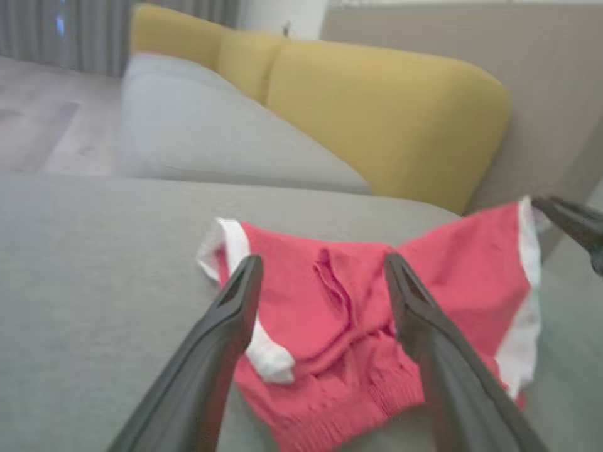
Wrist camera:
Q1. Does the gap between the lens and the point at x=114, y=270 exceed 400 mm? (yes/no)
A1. No

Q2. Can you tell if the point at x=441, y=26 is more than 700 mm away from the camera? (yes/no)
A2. Yes

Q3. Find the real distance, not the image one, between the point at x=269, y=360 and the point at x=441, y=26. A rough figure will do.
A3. About 1295 mm, straight-line.

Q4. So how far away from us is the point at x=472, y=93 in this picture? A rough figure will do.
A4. I'd estimate 709 mm.

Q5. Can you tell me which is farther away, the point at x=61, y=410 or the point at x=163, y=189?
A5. Looks like the point at x=163, y=189.

